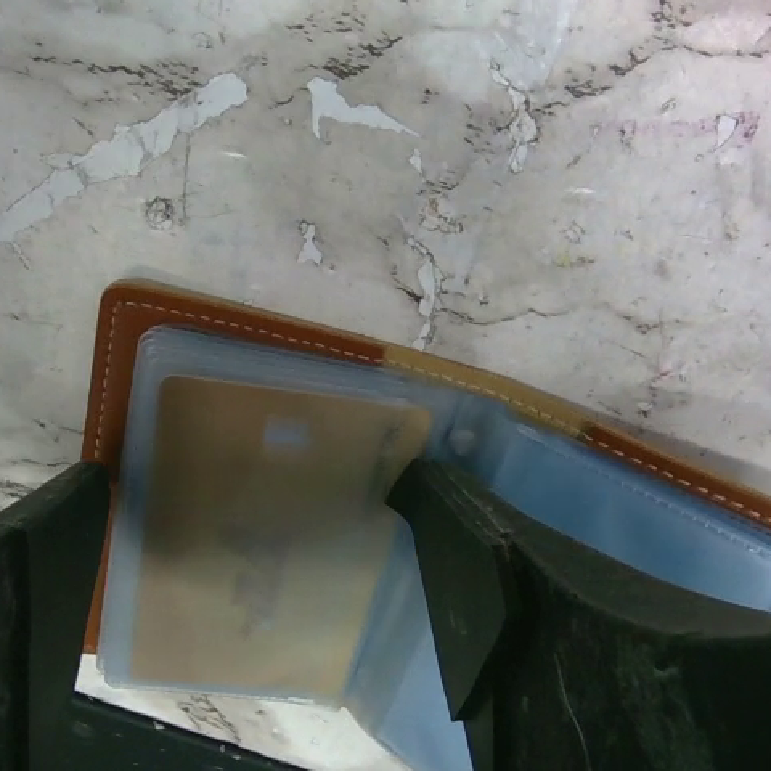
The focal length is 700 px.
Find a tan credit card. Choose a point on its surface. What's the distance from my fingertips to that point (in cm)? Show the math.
Where the fingertips would meet: pixel (260, 476), depth ~ 14.9 cm
Tan credit card: pixel (280, 461), depth ~ 14.7 cm
Forward = object depth - fingertip depth = 14.7 - 14.9 = -0.2 cm
Right of the fingertips ~ 0.4 cm
Down from the fingertips ~ -0.3 cm
Straight-line distance = sqrt(forward**2 + right**2 + down**2) = sqrt((-0.2)**2 + 0.4**2 + (-0.3)**2) = 0.5 cm
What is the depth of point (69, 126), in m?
0.13
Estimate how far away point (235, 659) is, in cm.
17.0
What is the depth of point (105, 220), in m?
0.14
